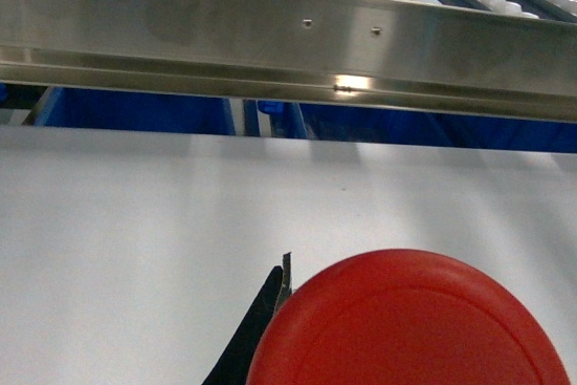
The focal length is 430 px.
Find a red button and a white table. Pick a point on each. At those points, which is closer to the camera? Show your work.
Red button: at (414, 347), depth ≈ 6.5 cm
White table: at (95, 262), depth ≈ 33.5 cm
Depths: 6.5 < 33.5
Closer: red button
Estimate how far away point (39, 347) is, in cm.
28.8
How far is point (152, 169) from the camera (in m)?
0.406
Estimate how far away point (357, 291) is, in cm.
6.8
